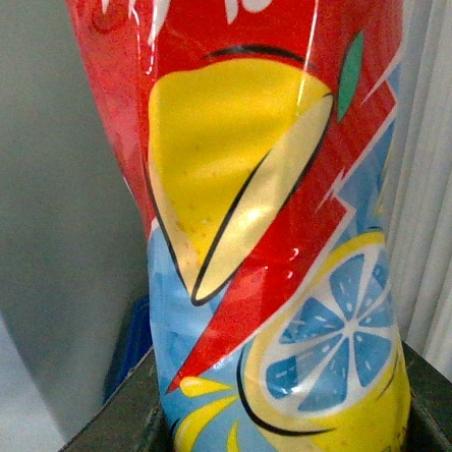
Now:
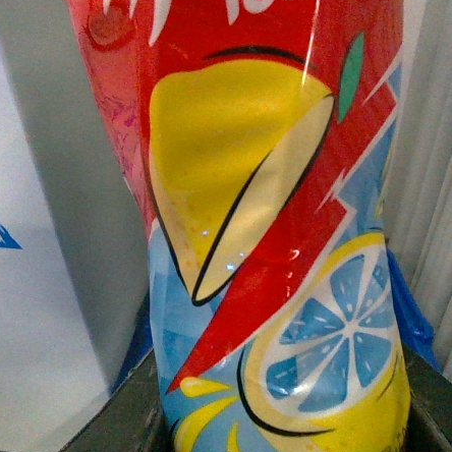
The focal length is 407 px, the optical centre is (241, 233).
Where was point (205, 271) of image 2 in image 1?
moved
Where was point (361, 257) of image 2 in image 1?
moved
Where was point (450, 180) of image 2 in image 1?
[396, 225]
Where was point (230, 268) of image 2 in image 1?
moved
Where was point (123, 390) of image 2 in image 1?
on the gripper
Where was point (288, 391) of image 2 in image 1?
moved
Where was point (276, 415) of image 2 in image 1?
moved
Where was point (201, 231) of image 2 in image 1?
moved
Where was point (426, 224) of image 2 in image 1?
hidden
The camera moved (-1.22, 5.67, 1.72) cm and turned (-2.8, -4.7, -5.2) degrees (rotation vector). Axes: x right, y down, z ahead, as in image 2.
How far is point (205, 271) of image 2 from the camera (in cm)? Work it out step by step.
Same point in image 1: it moved, so can't triangulate
Estimated depth ≈ 6.5 cm
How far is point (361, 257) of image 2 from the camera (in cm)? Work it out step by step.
Same point in image 1: it moved, so can't triangulate
Estimated depth ≈ 6.7 cm
